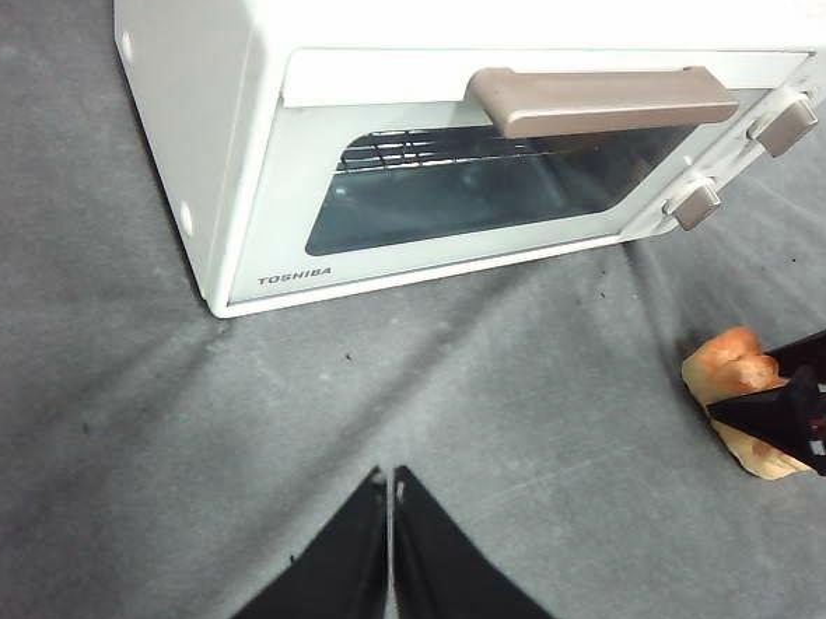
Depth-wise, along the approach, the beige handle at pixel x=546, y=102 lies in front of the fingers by 15.0 centimetres.
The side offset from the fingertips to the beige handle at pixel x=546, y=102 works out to 5.7 centimetres right.
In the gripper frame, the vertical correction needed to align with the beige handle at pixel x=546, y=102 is 6.8 centimetres up.
